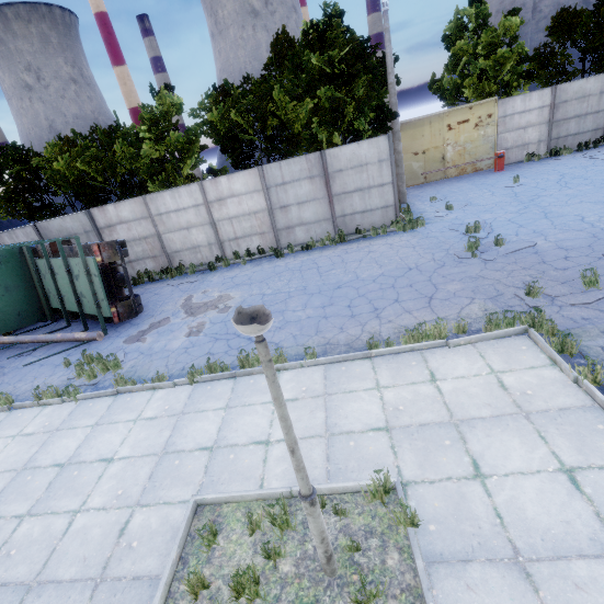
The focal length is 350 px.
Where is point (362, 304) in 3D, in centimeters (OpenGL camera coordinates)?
(164, -7, -977)

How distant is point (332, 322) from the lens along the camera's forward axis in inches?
361

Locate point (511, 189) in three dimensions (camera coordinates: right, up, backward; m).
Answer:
(9.94, 5.36, -17.34)

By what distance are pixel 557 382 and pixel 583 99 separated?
2328cm

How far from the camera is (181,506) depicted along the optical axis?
5.05 meters

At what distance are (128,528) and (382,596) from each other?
358 centimetres

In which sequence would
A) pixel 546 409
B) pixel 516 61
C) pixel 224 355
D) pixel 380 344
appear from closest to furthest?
pixel 546 409 < pixel 380 344 < pixel 224 355 < pixel 516 61

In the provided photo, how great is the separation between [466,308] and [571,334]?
2411 millimetres

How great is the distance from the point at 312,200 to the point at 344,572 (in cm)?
1415

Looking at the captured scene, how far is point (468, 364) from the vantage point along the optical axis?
6.64 m

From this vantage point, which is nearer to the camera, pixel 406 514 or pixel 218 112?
pixel 406 514

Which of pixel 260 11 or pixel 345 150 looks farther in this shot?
pixel 260 11

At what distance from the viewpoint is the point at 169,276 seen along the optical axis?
16.2 metres

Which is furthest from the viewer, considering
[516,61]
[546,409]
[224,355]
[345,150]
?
[516,61]

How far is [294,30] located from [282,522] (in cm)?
9568

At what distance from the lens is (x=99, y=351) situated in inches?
412

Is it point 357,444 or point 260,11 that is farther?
point 260,11

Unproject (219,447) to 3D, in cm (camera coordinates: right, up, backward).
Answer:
(-144, -254, -598)

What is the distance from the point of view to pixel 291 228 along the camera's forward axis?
643 inches

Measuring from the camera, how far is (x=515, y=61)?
26.8 meters

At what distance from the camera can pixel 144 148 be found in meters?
16.9

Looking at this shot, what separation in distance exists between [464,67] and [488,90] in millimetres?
6181

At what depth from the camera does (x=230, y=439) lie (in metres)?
6.12
